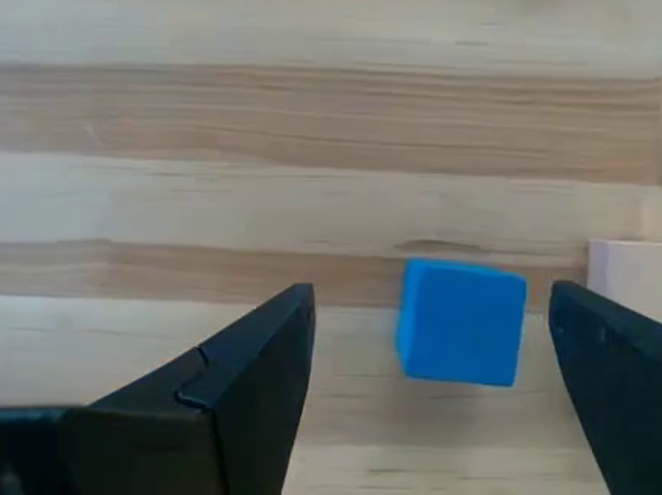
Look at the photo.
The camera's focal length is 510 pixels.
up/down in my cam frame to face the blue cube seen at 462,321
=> Down
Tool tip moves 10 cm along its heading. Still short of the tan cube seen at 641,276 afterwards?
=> Nope
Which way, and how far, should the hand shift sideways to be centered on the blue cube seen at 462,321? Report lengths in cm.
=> 0.8 cm to the right
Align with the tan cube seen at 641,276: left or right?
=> Right
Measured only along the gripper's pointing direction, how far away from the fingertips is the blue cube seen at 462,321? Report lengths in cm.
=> 2.1 cm
